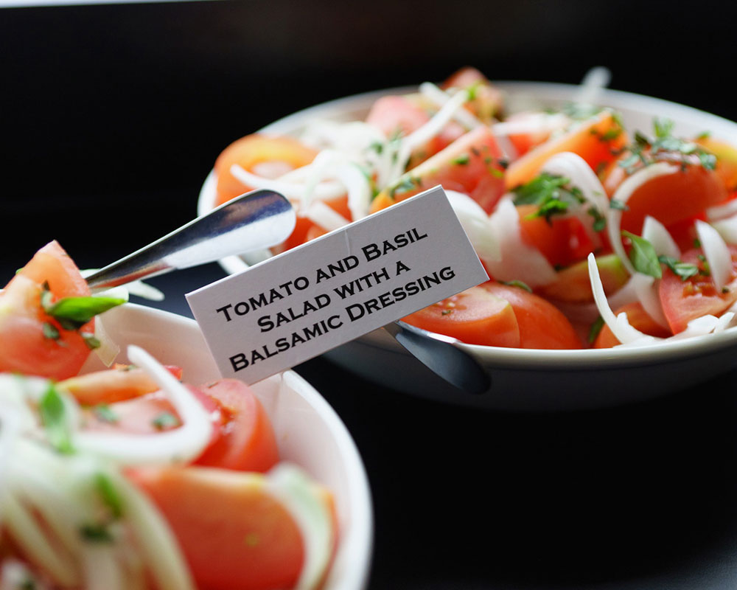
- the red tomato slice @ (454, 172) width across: 3.1 cm
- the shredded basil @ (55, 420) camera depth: 26.7 cm
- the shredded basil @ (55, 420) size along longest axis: 1.8 cm
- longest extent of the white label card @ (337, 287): 8.7 cm
